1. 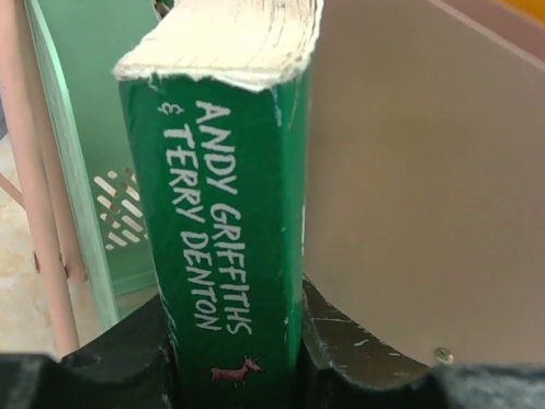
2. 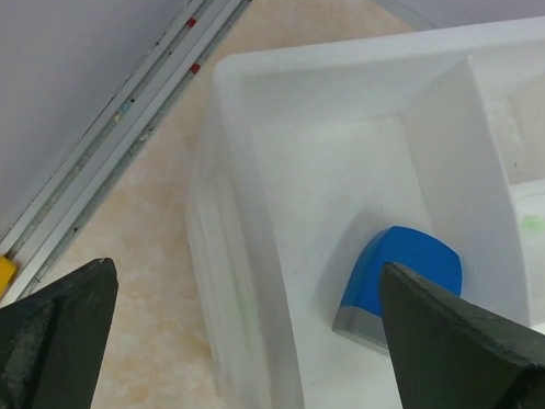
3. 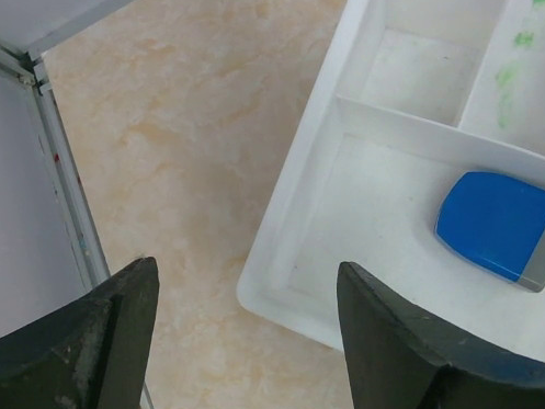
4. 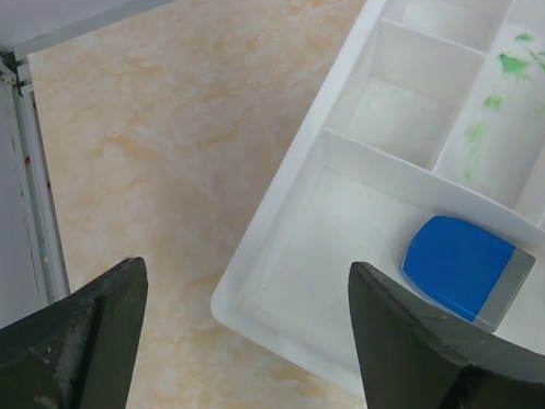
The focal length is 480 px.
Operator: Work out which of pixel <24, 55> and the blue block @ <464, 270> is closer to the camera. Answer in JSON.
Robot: {"estimate": "blue block @ <464, 270>"}
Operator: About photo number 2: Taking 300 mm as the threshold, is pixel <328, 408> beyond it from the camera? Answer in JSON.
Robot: {"estimate": false}
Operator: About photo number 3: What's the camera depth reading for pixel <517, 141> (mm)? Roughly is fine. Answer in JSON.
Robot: {"estimate_mm": 239}
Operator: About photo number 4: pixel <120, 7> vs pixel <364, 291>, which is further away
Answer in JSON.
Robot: {"estimate": "pixel <120, 7>"}
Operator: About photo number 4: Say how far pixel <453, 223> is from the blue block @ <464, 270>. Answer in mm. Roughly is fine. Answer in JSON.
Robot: {"estimate_mm": 24}
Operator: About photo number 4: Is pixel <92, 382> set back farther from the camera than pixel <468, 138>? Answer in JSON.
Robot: {"estimate": false}
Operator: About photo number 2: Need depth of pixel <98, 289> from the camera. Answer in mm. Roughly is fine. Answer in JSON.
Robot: {"estimate_mm": 131}
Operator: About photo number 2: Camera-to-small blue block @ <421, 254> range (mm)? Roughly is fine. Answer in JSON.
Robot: {"estimate_mm": 201}
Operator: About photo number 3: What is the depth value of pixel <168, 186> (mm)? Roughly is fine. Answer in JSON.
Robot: {"estimate_mm": 501}
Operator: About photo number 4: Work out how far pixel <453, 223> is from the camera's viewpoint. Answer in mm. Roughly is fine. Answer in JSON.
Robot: {"estimate_mm": 239}
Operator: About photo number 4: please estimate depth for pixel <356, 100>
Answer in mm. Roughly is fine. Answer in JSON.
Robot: {"estimate_mm": 270}
